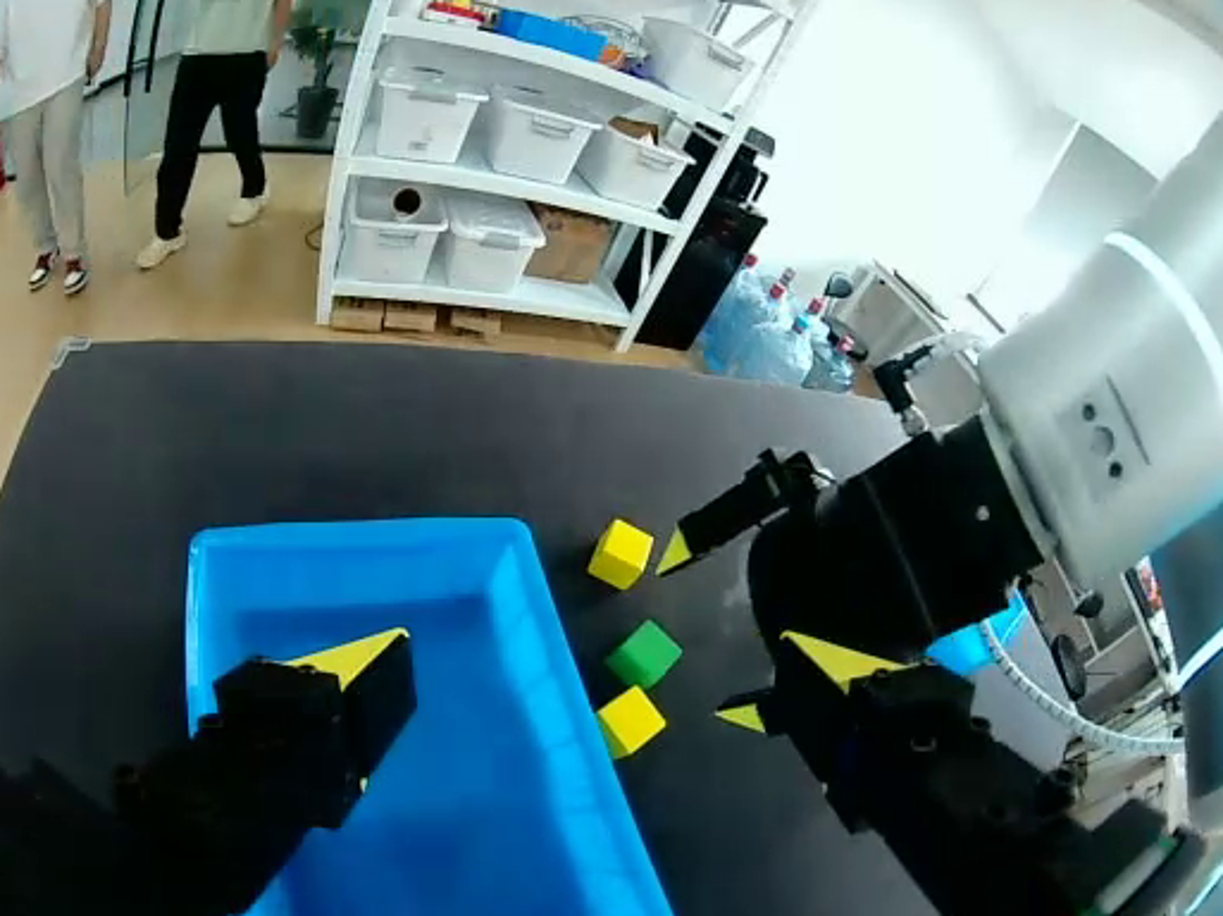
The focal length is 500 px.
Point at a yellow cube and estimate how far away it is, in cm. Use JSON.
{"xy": [621, 559], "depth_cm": 31.7}
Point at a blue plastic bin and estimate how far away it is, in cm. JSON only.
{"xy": [461, 817], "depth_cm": 20.1}
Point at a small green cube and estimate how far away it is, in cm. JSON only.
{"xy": [647, 654], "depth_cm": 27.8}
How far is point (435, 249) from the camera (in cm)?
146.0
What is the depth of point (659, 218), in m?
1.484
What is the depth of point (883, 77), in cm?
162.2
